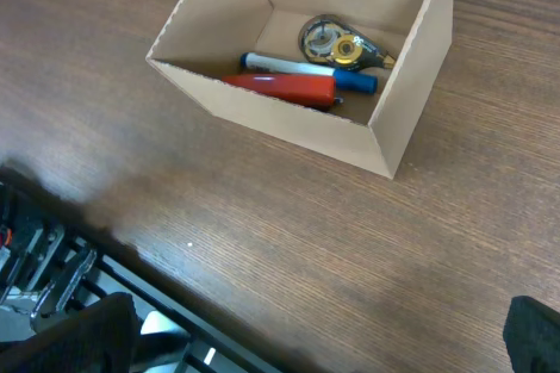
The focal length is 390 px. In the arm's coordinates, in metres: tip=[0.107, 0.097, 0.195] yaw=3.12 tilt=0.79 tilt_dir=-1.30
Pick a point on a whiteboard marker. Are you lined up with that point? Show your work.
Whiteboard marker: pixel (354, 81)
Where the gripper would land if lowered straight down: (402, 303)
Error right in the image ≈ -0.030 m
Error up in the image ≈ 0.180 m
Image right, in the arm's axes = (cos(yaw), sin(yaw)) = (cos(3.12), sin(3.12)) = (-1.000, 0.022)
Image up, in the arm's axes = (-sin(yaw), cos(yaw)) = (-0.022, -1.000)
Move = error right × image right + error up × image up = -0.030 × (-1.000, 0.022) + 0.180 × (-0.022, -1.000) = (0.026, -0.181) m
Goal = tip + move = (0.107, 0.097) + (0.026, -0.181) = (0.133, -0.084) m
Distance to move = √(0.026² + (-0.181)²) = 0.183 m
Lined up (within 0.02 m)? 0.183 ≥ 0.02, so no
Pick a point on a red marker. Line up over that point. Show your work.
Red marker: pixel (306, 89)
Where the gripper would land if lowered straight down: (402, 303)
Error right in the image ≈ -0.068 m
Error up in the image ≈ 0.168 m
Image right, in the arm's axes = (cos(yaw), sin(yaw)) = (cos(3.12), sin(3.12)) = (-1.000, 0.022)
Image up, in the arm's axes = (-sin(yaw), cos(yaw)) = (-0.022, -1.000)
Move = error right × image right + error up × image up = -0.068 × (-1.000, 0.022) + 0.168 × (-0.022, -1.000) = (0.064, -0.169) m
Goal = tip + move = (0.107, 0.097) + (0.064, -0.169) = (0.171, -0.072) m
Distance to move = √(0.064² + (-0.169)²) = 0.181 m
Lined up before the move (within 0.02 m)? 0.181 ≥ 0.02, so no
